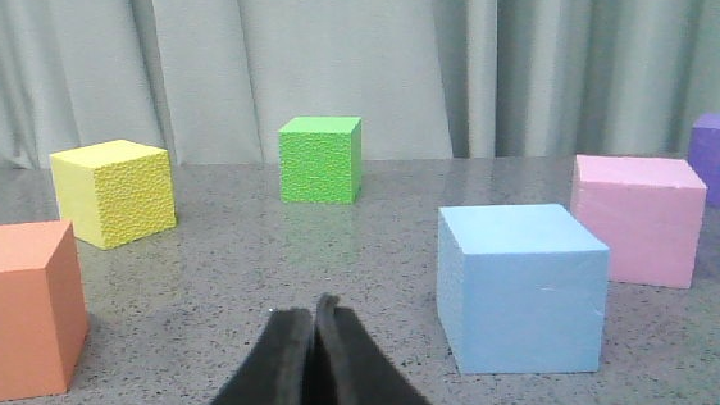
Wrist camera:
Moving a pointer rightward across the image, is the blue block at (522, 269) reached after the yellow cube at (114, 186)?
yes
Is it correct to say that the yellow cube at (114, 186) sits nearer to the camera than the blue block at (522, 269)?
no
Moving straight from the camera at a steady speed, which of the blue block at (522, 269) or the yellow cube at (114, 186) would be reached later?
the yellow cube
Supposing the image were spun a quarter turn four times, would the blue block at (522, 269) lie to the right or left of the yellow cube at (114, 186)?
right
